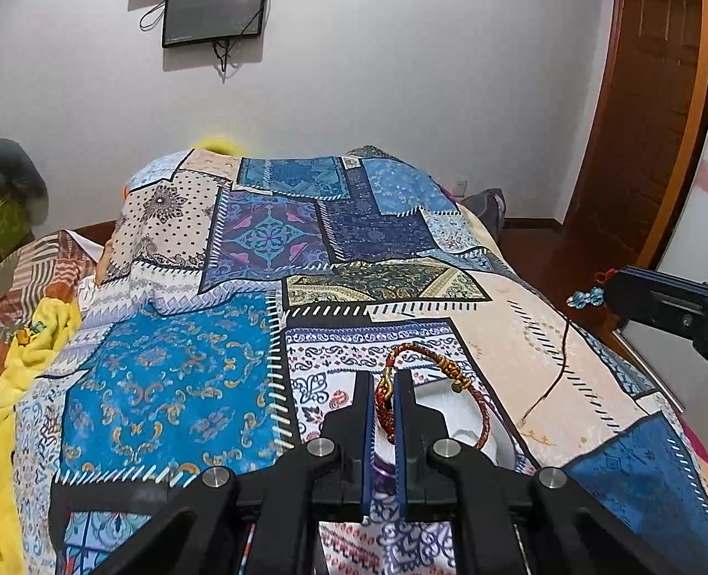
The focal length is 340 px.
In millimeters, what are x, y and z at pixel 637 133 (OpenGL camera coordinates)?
(1515, 867, -1229)

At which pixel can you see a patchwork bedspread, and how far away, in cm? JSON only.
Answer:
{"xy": [252, 327], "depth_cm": 34.4}

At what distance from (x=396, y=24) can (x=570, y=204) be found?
155.3 centimetres

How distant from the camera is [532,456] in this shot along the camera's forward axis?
0.217 m

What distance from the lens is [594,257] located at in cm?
169.1

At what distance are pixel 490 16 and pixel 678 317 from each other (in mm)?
1784

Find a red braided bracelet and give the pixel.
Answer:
(474, 399)

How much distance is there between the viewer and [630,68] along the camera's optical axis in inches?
44.44

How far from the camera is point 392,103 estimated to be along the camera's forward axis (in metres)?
1.375

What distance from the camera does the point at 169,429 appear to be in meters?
0.216

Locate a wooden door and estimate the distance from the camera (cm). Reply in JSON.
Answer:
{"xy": [646, 105], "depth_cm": 111.6}

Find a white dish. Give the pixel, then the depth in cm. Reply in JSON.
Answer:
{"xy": [463, 429], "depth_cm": 21.1}

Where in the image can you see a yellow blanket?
(9, 382)

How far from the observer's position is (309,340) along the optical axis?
0.985ft

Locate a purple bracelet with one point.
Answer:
[385,473]

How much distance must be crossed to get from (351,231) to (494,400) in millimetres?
444

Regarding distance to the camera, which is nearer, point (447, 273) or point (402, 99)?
point (447, 273)

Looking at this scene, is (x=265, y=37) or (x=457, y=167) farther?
(x=457, y=167)

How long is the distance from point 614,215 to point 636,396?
1790mm

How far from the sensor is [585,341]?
0.340 m

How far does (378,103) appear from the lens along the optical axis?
1.362 metres

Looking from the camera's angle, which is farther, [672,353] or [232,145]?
[232,145]

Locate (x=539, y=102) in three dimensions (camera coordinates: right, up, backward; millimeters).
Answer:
(1008, 1055, -1495)
